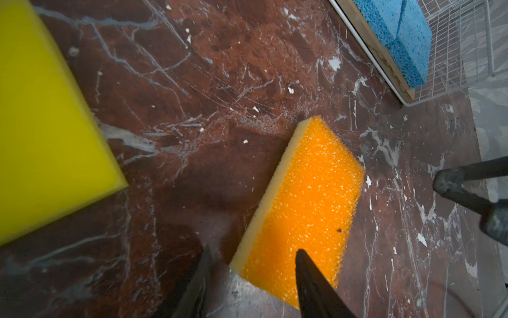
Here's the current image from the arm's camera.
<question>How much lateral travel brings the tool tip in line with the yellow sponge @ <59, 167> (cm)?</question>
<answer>left by 6.6 cm</answer>
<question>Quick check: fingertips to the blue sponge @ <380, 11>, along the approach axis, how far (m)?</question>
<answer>0.186 m</answer>
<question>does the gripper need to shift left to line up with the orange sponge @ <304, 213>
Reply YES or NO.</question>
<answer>NO</answer>
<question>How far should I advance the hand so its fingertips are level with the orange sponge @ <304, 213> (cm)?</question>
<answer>2.8 cm</answer>
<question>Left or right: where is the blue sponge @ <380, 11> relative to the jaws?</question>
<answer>right</answer>
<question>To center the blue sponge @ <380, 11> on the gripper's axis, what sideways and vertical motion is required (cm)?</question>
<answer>right by 14.6 cm, up by 13.6 cm</answer>
